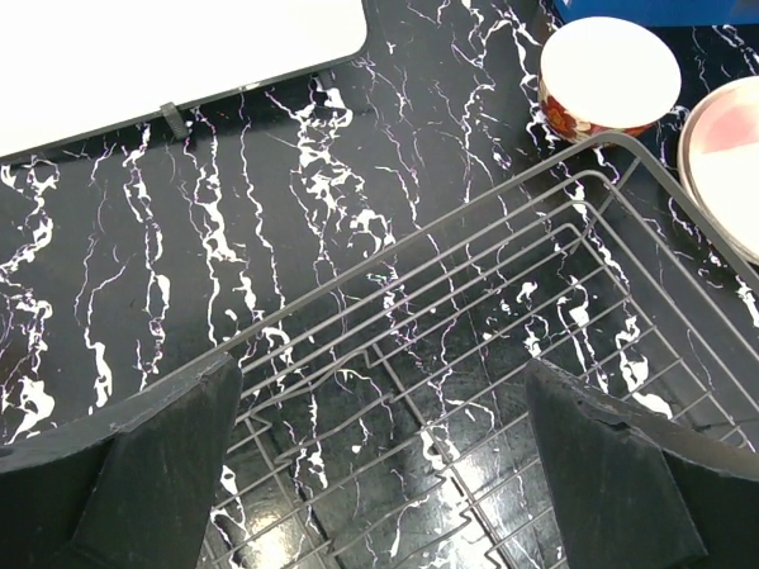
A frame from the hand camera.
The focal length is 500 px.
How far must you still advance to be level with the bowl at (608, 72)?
334 mm

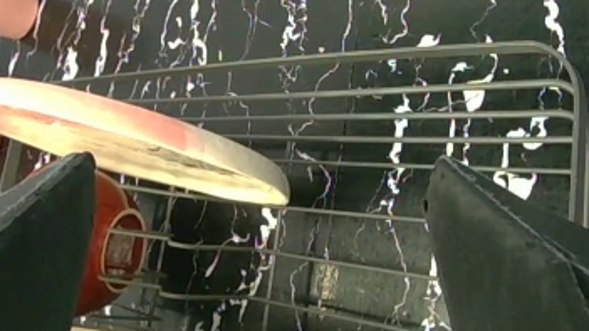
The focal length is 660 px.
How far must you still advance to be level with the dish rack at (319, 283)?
93 mm

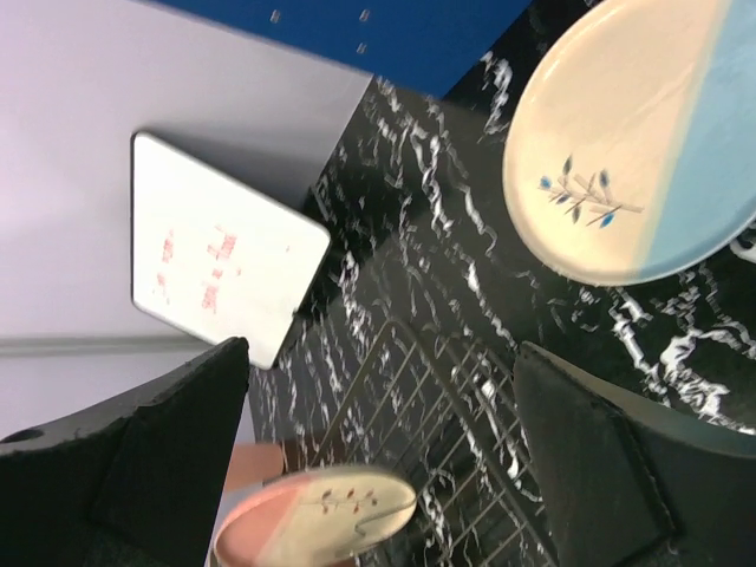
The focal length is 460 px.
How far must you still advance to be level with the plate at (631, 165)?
194 mm

